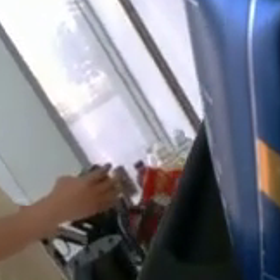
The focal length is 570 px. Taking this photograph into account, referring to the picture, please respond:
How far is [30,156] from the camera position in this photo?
133.75 inches

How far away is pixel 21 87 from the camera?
11.192 ft

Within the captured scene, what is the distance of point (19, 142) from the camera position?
3.417 m

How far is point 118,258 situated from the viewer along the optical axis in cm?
56.4
